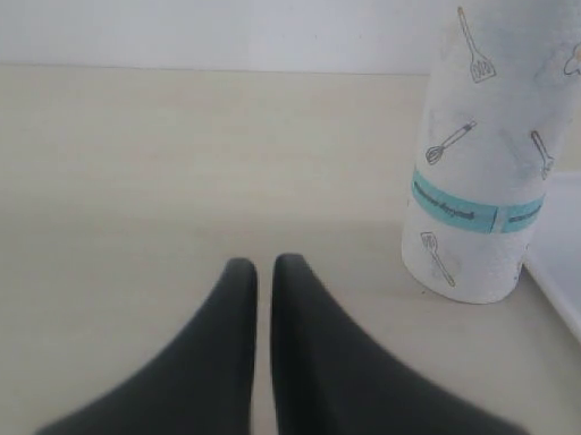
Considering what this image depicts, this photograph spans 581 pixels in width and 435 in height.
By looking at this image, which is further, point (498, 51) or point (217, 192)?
point (217, 192)

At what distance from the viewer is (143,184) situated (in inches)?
17.73

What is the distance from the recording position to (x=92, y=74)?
2.039ft

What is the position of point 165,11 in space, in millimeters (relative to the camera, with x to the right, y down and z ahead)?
(-140, -231, 607)

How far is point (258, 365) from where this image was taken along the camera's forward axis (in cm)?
32.4

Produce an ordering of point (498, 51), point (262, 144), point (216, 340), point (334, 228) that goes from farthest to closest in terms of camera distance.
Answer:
1. point (262, 144)
2. point (334, 228)
3. point (498, 51)
4. point (216, 340)

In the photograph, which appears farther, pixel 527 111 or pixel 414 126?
pixel 414 126

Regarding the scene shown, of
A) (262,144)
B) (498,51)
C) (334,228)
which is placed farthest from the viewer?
(262,144)

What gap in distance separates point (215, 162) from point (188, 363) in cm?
41.7

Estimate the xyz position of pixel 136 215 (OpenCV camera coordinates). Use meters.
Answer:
(-0.115, -0.001, 0.416)

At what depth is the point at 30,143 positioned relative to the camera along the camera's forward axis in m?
0.49

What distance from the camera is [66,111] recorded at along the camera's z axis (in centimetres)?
54.4

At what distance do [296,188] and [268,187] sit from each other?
0.076 ft

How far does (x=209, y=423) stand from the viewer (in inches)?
2.31

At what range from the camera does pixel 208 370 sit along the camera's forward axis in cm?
7.3

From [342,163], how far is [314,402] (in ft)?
1.43

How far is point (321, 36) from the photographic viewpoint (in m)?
0.64

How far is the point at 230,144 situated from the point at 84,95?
18.5 centimetres

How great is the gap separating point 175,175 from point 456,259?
235mm

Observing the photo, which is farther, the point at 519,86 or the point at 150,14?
the point at 150,14

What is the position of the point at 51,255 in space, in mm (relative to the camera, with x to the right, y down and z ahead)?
(-162, 26, 377)

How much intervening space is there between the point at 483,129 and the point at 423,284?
11.8 cm

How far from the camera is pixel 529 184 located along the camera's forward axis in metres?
0.32
